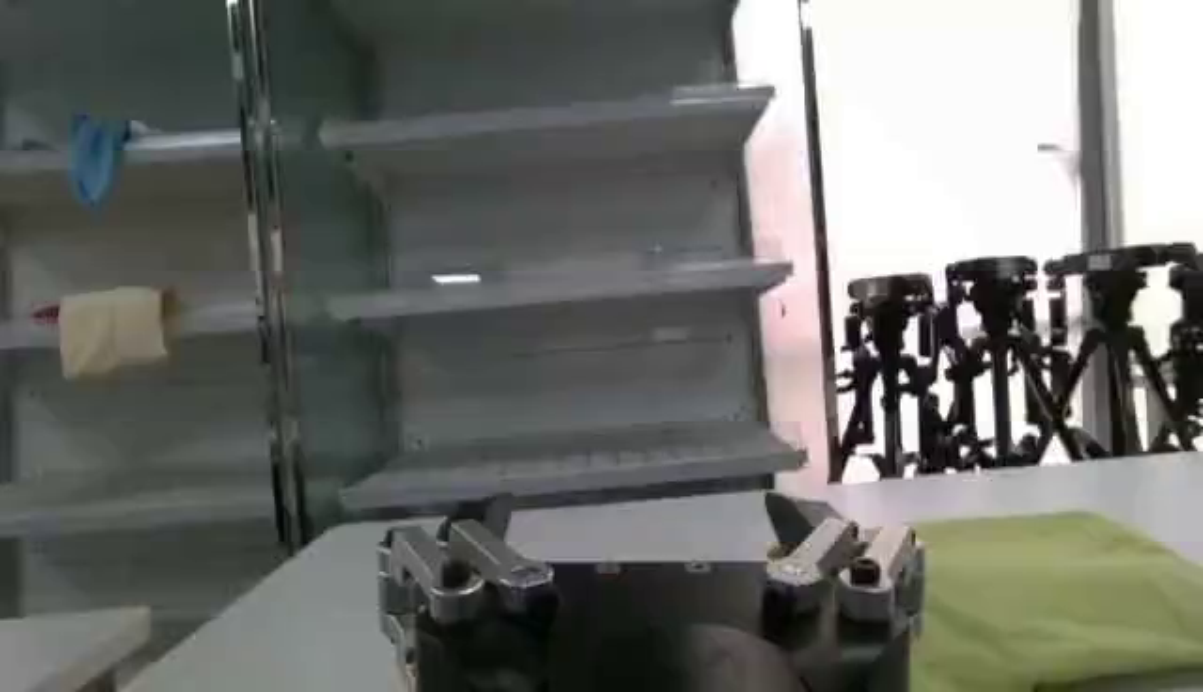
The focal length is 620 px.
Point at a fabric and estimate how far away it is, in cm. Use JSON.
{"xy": [109, 320], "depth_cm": 114.9}
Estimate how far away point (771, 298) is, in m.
1.549
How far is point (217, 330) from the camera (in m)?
1.154
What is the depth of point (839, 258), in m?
1.723
